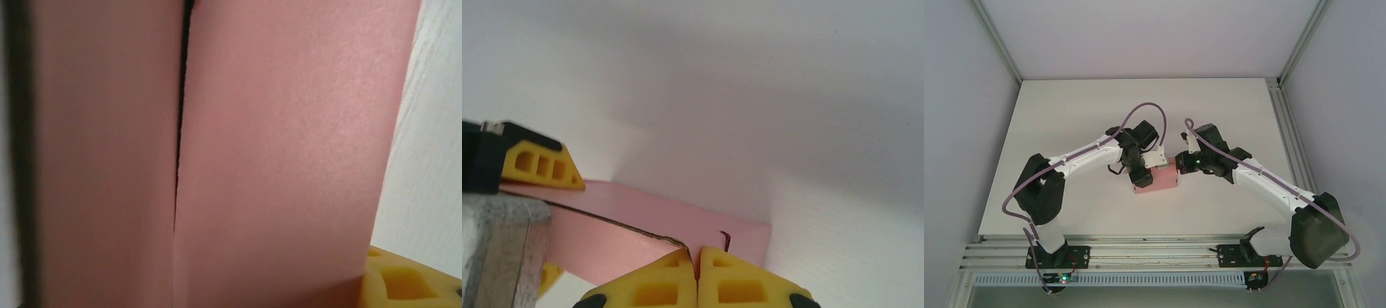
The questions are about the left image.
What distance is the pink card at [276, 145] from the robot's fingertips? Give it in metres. 0.05 meters
